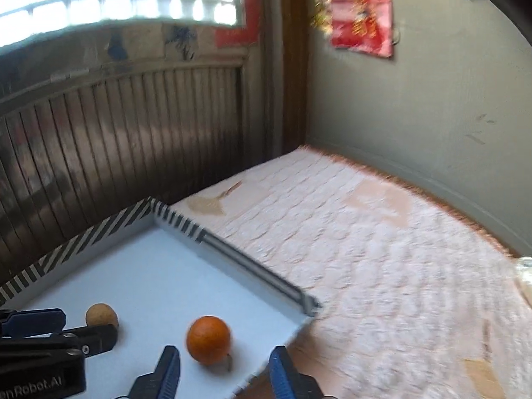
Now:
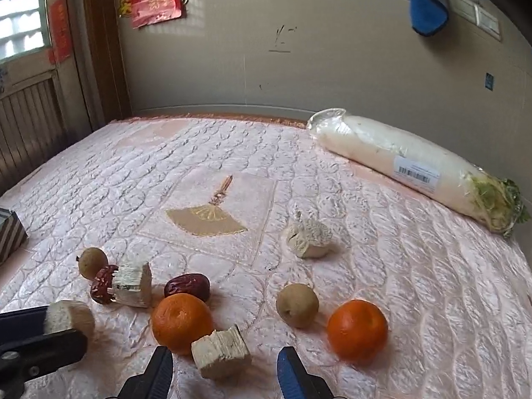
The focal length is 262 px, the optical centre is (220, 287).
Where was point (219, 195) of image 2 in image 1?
[486, 349]
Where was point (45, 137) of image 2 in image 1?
[220, 132]
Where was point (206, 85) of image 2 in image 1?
[398, 141]
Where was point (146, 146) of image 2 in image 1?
[393, 223]
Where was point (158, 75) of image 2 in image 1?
[349, 109]
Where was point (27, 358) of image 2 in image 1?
on the gripper
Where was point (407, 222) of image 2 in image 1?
out of view
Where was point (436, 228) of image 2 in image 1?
out of view
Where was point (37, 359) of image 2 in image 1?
on the gripper
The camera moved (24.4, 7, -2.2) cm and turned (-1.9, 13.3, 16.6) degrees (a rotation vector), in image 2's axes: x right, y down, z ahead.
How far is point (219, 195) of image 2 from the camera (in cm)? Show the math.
In image 1: (486, 349)
Lens distortion: too large to triangulate
Estimated depth ≈ 24.2 cm
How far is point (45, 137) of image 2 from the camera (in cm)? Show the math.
In image 1: (220, 132)
Lens distortion: too large to triangulate
Estimated depth ≈ 47.6 cm
